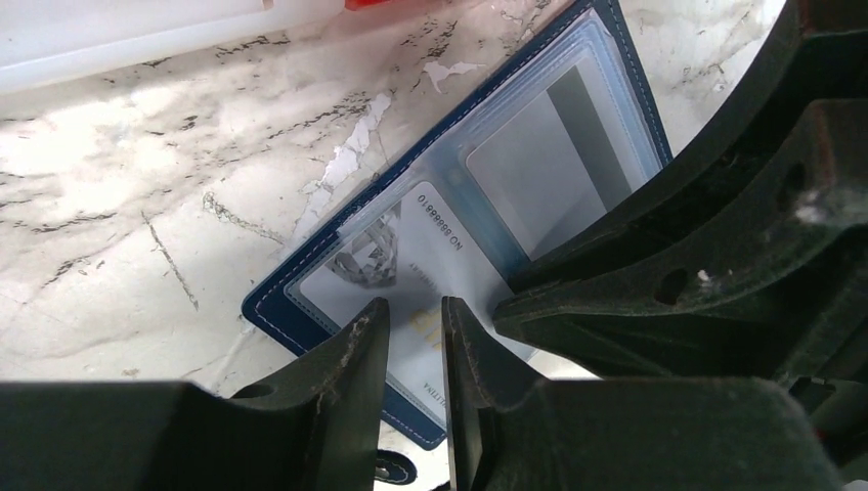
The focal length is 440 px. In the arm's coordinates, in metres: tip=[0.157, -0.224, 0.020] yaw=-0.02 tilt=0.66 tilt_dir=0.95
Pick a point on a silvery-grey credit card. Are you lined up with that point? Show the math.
Silvery-grey credit card: pixel (550, 145)
Going straight down, the gripper lands at: (409, 298)
Gap right in the image ≈ 0.053 m
Gap up in the image ≈ 0.050 m
Image right, in the arm's axes = (cos(yaw), sin(yaw)) = (cos(-0.02), sin(-0.02)) = (1.000, -0.020)
Image up, in the arm's axes = (-sin(yaw), cos(yaw)) = (0.020, 1.000)
Move = gap right × image right + gap up × image up = 0.053 × (1.000, -0.020) + 0.050 × (0.020, 1.000) = (0.054, 0.049) m
New position = tip + move = (0.157, -0.224) + (0.054, 0.049) = (0.211, -0.175) m
Length of the move = √(0.054² + 0.049²) = 0.073 m
Lined up (within 0.02 m)? 0.073 ≥ 0.02, so no
